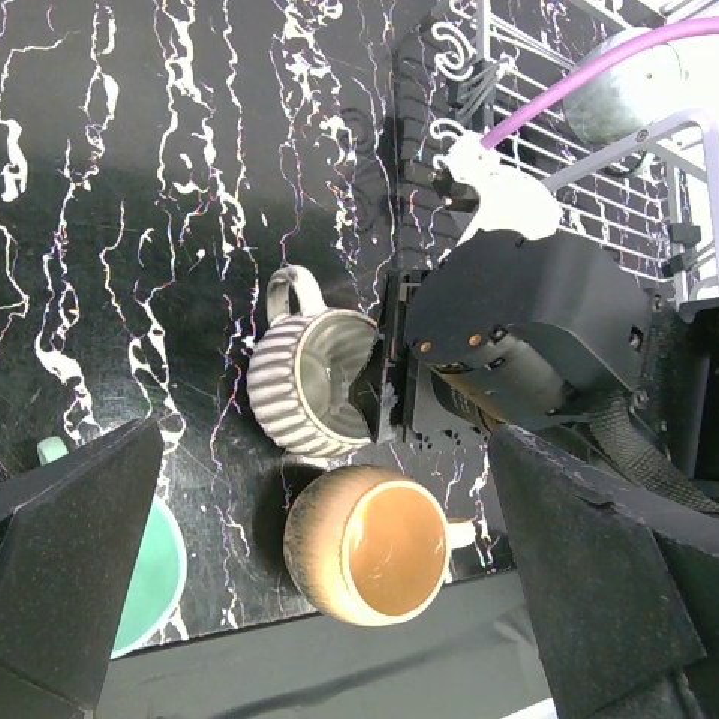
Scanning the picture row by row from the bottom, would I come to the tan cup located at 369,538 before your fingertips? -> Yes.
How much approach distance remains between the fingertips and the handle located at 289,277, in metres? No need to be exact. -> 0.20 metres more.
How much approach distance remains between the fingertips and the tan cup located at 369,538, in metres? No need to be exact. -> 0.09 metres more.
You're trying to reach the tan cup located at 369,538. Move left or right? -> Hmm, right.
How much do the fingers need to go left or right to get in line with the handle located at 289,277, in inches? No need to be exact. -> Roughly 1 inch left for the handle located at 289,277.
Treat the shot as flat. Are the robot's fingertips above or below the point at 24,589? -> In the shot, the robot's fingertips are above the point at 24,589.
